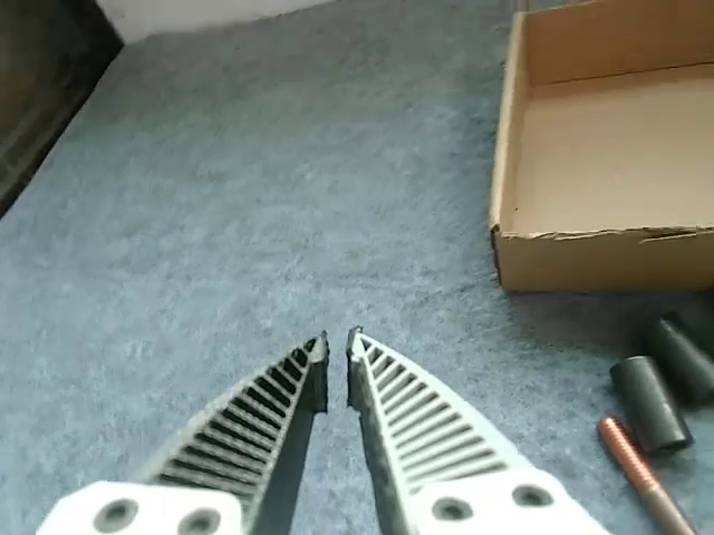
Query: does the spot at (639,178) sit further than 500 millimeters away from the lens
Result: No
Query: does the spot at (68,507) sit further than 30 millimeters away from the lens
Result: Yes
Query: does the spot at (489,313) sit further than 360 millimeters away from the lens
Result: No
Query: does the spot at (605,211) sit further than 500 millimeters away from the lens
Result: No
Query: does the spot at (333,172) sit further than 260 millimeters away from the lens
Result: Yes
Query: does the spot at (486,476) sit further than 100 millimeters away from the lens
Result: No
